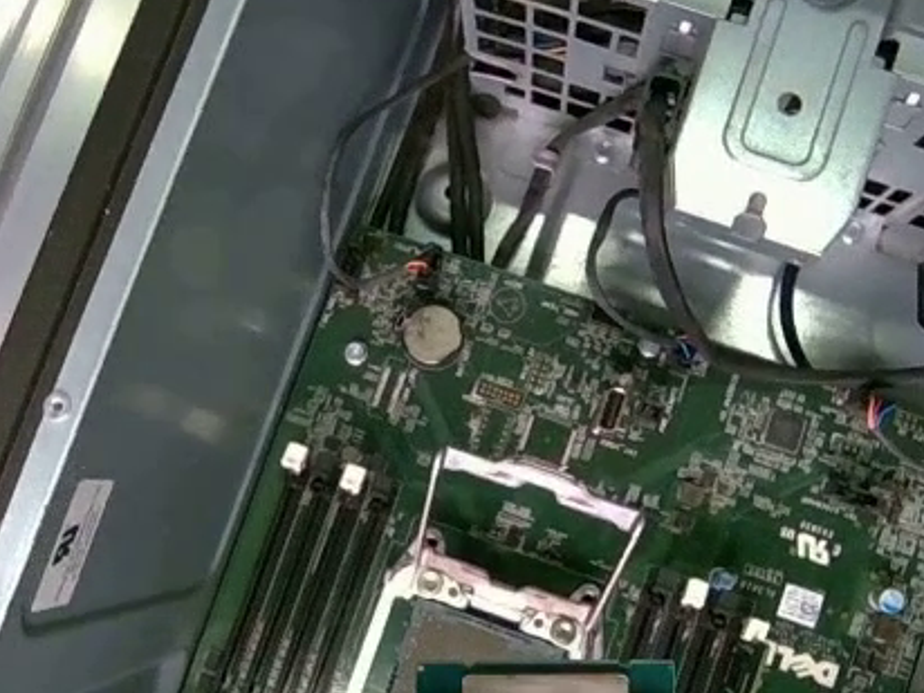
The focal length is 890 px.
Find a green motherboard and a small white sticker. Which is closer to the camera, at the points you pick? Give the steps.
Green motherboard: pixel (851, 566), depth ≈ 29.3 cm
Small white sticker: pixel (93, 492), depth ≈ 19.6 cm
Depths: 19.6 < 29.3
Closer to the camera: small white sticker
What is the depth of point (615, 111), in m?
0.29
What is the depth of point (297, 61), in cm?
22.4
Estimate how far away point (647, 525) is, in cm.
29.6
